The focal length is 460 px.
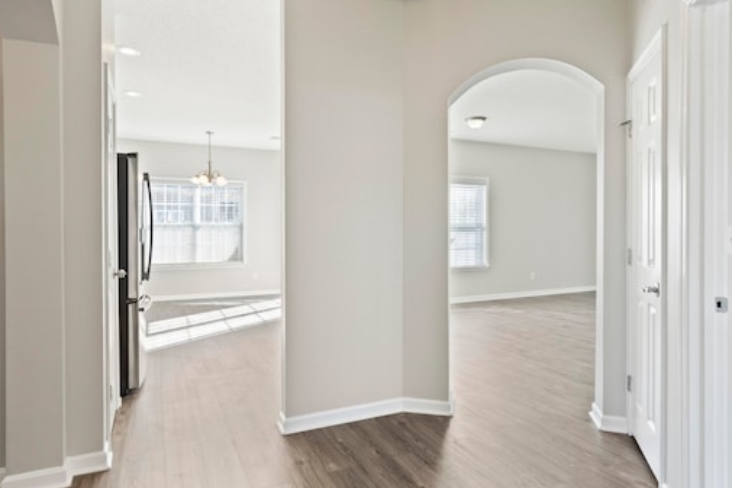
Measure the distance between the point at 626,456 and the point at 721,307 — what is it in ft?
3.77

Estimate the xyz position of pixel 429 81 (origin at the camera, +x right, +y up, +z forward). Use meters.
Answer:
(0.43, 1.10, 3.07)

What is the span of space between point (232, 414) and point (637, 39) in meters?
3.36

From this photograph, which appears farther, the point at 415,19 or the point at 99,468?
the point at 415,19

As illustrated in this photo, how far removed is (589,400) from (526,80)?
3114 mm

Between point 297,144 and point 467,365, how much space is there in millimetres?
2588

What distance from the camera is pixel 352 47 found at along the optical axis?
296cm

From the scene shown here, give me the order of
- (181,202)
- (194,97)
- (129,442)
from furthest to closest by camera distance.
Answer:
(181,202), (194,97), (129,442)

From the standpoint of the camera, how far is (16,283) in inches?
87.7

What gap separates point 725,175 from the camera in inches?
68.2

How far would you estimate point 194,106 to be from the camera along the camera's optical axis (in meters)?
5.94

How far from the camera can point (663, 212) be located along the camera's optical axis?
205 cm

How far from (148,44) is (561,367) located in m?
4.57

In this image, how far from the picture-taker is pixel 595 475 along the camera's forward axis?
2.29 m

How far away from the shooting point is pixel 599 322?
2818 millimetres

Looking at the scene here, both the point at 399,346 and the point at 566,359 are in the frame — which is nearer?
the point at 399,346

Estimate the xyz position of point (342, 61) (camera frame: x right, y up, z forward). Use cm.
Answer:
(-15, 117, 294)

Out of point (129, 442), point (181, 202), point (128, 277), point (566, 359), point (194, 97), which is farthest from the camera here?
point (181, 202)

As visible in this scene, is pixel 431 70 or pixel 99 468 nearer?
pixel 99 468

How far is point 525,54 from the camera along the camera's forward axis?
114 inches

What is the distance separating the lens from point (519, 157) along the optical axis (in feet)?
27.6

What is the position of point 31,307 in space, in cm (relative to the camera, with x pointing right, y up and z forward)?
(-158, -30, 225)

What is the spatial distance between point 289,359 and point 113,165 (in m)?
1.71
